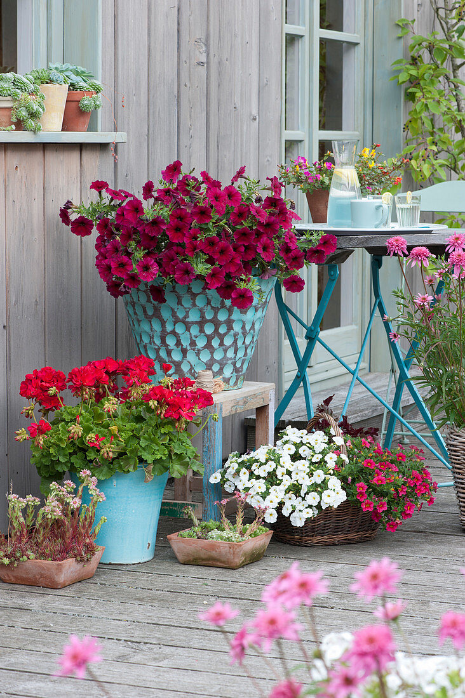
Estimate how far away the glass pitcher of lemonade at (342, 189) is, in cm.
639.8
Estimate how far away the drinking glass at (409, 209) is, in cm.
653.5
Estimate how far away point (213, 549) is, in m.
5.102
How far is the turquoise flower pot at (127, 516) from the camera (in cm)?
509.8
